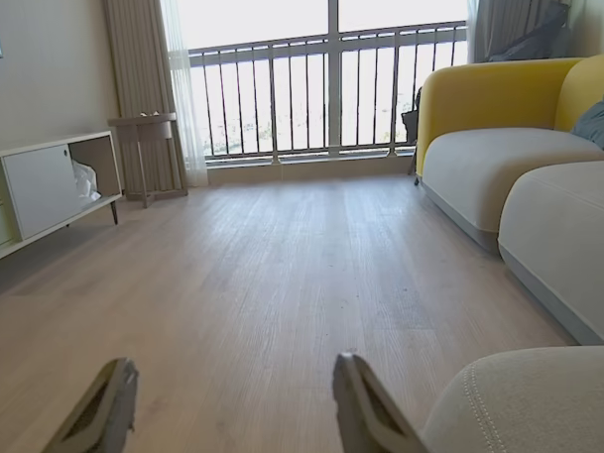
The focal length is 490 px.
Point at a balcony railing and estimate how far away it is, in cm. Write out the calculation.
Location: (264, 92)
Opposite edges: (327, 34), (338, 154)
Size in the image = √((338 − 327)² + (154 − 34)²) = 121 px
Actual size ≈ 75.1 cm
Distance = focal length × actual size / size in the image = 490 × 75.1 / 121 = 304.1 cm
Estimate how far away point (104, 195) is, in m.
2.565
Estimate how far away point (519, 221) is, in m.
1.347
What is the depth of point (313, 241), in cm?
205.5
